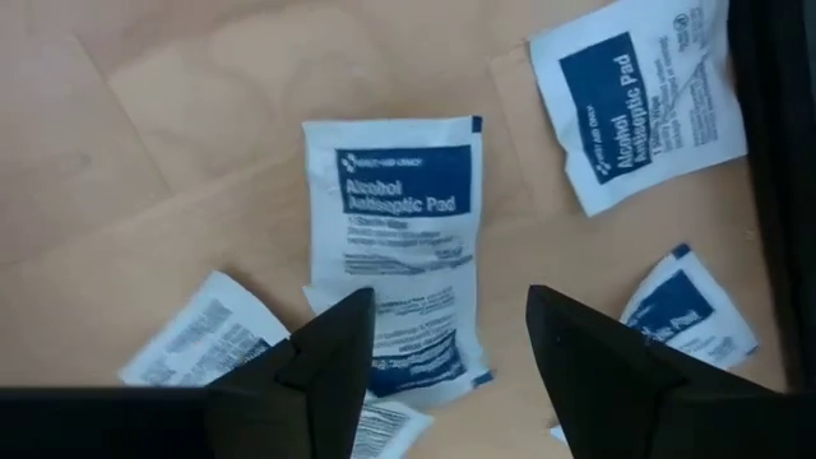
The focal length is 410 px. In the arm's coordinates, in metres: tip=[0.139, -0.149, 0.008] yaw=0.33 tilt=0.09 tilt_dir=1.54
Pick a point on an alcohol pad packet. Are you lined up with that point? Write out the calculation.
Alcohol pad packet: at (398, 236)
Where the gripper would land: (444, 284)
Offset right in the picture: about -0.013 m
Offset up in the picture: about 0.015 m
Picture right, in the arm's axes = (cos(yaw), sin(yaw)) = (cos(0.33), sin(0.33)) = (0.946, 0.324)
Picture up, in the arm's axes = (-sin(yaw), cos(yaw)) = (-0.324, 0.946)
Move = offset right * picture right + offset up * picture up = -0.013 * (0.946, 0.324) + 0.015 * (-0.324, 0.946) = (-0.017, 0.010) m
Goal = tip + move = (0.139, -0.149) + (-0.017, 0.010) = (0.122, -0.139) m
Distance to move = sqrt((-0.017)^2 + 0.010^2) = 0.01972 m
Lined up (within 0.02 m)? 0.01972 < 0.02, so yes
